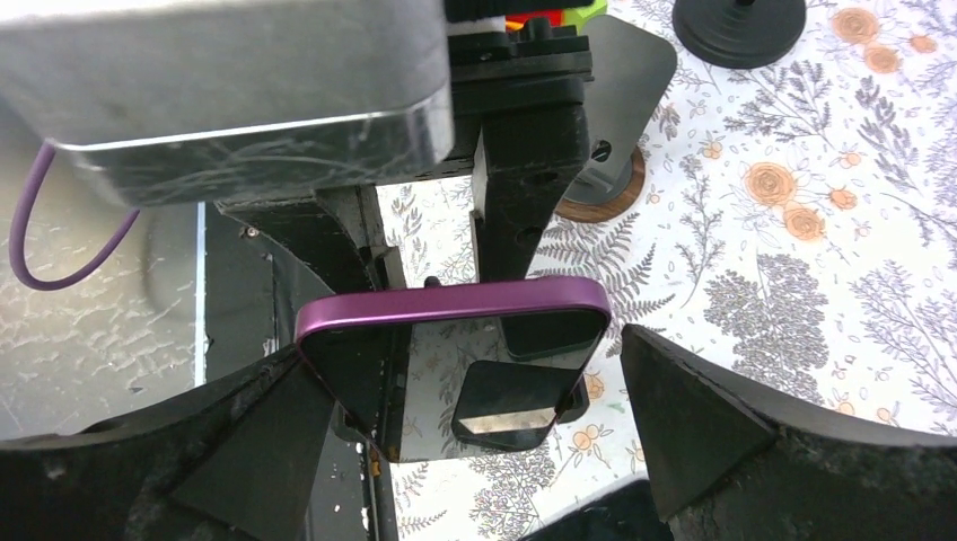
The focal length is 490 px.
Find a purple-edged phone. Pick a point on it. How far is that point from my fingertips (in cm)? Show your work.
Where the fingertips would meet: at (480, 336), depth ≈ 14.9 cm
Purple-edged phone: at (463, 395), depth ≈ 13.9 cm
Ahead = object depth - fingertip depth = 13.9 - 14.9 = -1.0 cm
Right of the fingertips ≈ -0.5 cm
Down from the fingertips ≈ 1.6 cm
Distance = √(ahead² + right² + down²) = √((-1.0)² + (-0.5)² + 1.6²) = 2.0 cm
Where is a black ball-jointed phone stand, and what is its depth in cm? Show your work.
Position in the image: (739, 34)
Edges: (676, 34), (800, 34)
Size in pixels = 800 - 676 = 124 px
Physical size ≈ 10.4 cm
Depth = focal length × physical size / size in pixels = 490 × 10.4 / 124 = 41.1 cm
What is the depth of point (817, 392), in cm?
34.3
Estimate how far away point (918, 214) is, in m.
0.375
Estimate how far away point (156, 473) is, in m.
0.066
